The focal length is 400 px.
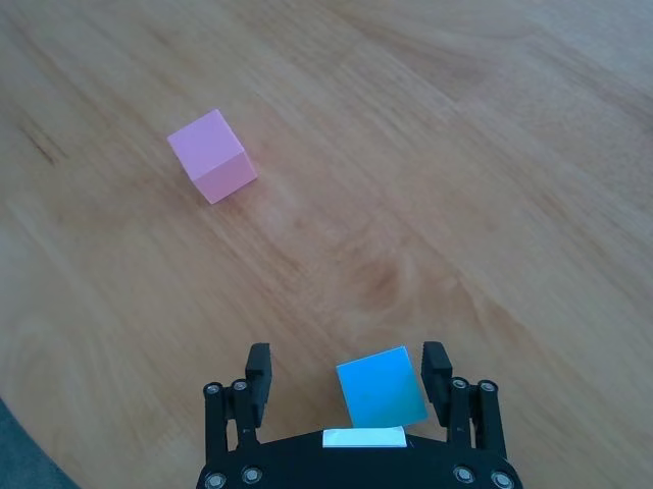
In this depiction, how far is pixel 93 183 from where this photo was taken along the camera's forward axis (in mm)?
233

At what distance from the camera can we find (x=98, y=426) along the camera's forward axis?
19.5 centimetres

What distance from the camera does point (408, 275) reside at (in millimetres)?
205

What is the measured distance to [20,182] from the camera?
0.775 feet

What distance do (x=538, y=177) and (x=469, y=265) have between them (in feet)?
0.208

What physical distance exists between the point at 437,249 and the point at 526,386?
77 millimetres

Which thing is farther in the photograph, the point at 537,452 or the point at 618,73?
the point at 618,73

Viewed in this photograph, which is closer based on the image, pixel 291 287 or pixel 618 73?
pixel 291 287

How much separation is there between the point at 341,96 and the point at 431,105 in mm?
53

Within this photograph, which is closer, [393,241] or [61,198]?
[393,241]

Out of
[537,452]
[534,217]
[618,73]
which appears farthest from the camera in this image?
[618,73]

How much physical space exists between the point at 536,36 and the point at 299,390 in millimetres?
248

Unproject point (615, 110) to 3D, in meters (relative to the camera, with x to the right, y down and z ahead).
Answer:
(0.166, -0.078, 0.223)

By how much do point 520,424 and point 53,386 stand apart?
0.229m

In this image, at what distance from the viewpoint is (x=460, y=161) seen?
0.726 feet

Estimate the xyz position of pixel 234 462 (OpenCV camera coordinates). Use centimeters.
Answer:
(-2.2, 5.3, 10.0)

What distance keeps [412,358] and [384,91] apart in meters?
0.153

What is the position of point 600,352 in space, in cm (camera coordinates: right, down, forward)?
(13.3, 5.0, 18.9)

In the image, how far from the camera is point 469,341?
0.637 feet

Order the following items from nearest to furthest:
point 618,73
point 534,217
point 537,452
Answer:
1. point 537,452
2. point 534,217
3. point 618,73

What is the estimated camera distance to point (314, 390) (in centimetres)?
19.3

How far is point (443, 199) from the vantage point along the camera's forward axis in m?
0.216

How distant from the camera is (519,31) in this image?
0.243 m
